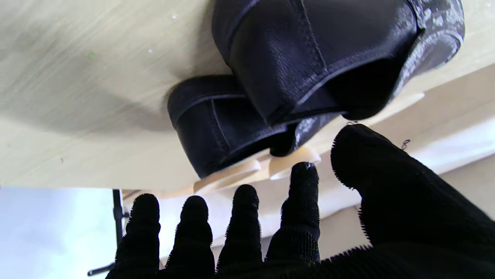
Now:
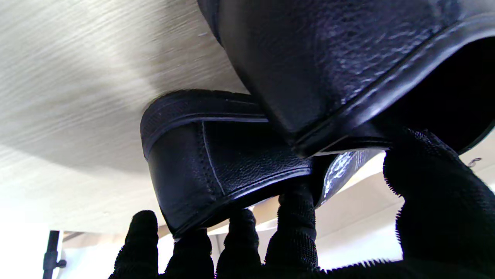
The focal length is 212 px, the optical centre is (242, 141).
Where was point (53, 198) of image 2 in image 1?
[127, 164]
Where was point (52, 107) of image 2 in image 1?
[134, 106]
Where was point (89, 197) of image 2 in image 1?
[149, 161]
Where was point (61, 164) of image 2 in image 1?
[135, 140]
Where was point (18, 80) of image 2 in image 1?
[118, 95]
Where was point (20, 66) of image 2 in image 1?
[120, 88]
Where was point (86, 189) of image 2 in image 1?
[147, 156]
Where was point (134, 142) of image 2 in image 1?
hidden
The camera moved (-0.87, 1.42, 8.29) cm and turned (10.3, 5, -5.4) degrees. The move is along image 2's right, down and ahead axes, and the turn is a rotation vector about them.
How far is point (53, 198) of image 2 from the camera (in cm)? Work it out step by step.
Same point in image 1: (127, 164)
Lens distortion: small
With the camera's turn undone = (127, 164) rotated by (-10.3, -5, 5.4) degrees = (94, 193)
Parallax in x = 94 - 53 = 41 px
Pixels from centre = 94 - 242 = -148 px
Depth = (focal length · move right - pixels from centre · move ahead) / parallax = (212 · (-0.87) - (-148) · 8.29) / 41 = (-184.44 - (-1226.92)) / 41 = 1042.48 / 41 = 25.4 cm
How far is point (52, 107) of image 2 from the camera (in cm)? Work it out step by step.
Same point in image 1: (134, 106)
Lens distortion: small
With the camera's turn undone = (134, 106) rotated by (-10.3, -5, 5.4) degrees = (114, 132)
Parallax in x = 114 - 52 = 62 px
Pixels from centre = 114 - 242 = -128 px
Depth = (focal length · move right - pixels from centre · move ahead) / parallax = (212 · (-0.87) - (-128) · 8.29) / 62 = (-184.44 - (-1061.12)) / 62 = 876.68 / 62 = 14.1 cm
